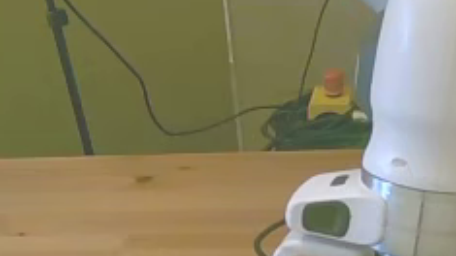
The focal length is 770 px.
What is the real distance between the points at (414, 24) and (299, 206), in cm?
13.3
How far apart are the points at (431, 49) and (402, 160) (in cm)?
6.7
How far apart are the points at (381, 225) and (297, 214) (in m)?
0.055
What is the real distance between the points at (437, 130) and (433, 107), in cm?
1.4
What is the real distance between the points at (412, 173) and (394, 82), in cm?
5.4
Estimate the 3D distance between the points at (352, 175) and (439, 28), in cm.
13.2
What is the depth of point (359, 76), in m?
0.510
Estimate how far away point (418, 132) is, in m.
0.447
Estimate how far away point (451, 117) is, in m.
0.437
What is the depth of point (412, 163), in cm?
45.2
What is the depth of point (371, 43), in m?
0.499
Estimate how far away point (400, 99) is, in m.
0.445
